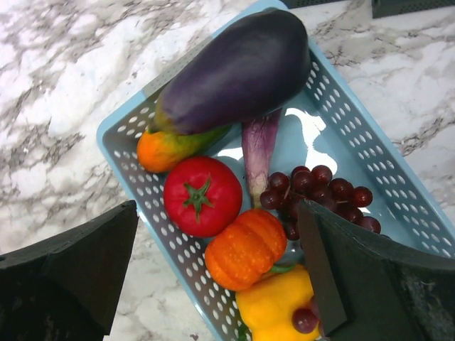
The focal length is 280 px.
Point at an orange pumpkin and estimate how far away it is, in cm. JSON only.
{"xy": [249, 246], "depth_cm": 23.8}
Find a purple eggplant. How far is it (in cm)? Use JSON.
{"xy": [254, 67], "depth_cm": 20.0}
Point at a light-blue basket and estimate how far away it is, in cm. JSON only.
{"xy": [328, 128], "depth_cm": 30.1}
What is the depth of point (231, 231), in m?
0.246
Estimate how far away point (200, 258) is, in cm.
29.0
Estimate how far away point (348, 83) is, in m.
0.302
